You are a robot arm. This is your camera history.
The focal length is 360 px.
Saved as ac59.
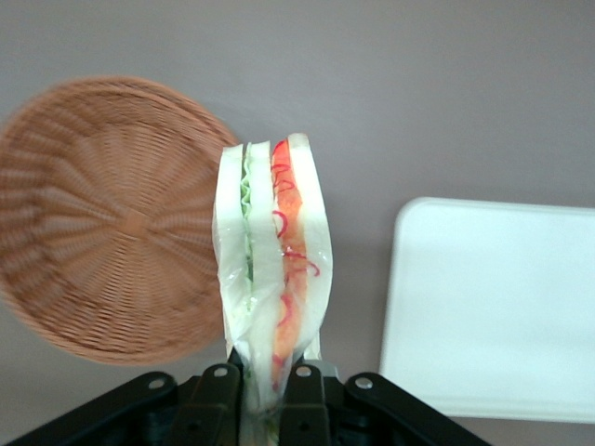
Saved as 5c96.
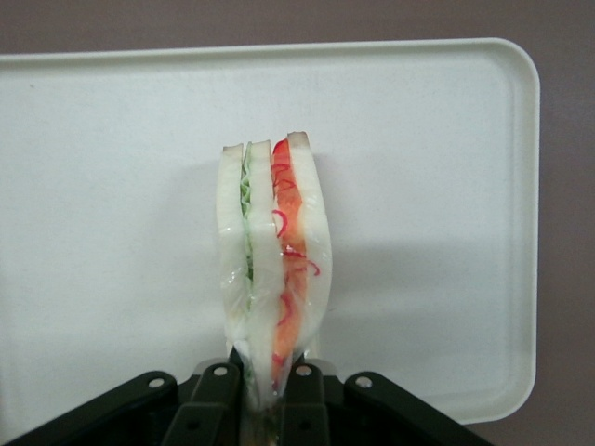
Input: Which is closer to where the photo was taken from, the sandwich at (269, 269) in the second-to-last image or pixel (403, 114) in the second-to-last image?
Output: sandwich at (269, 269) in the second-to-last image
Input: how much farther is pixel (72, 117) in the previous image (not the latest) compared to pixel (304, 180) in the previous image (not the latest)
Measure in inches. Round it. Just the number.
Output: 7
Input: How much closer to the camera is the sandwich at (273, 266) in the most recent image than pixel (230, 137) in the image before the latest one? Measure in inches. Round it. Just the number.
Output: 8
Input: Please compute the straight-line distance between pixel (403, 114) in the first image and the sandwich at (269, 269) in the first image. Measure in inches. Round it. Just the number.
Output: 13
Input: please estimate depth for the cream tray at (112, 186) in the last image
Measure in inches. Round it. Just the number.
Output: 9
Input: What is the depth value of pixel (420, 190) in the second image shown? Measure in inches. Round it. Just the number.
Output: 10
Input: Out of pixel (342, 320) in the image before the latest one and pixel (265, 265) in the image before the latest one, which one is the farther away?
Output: pixel (342, 320) in the image before the latest one
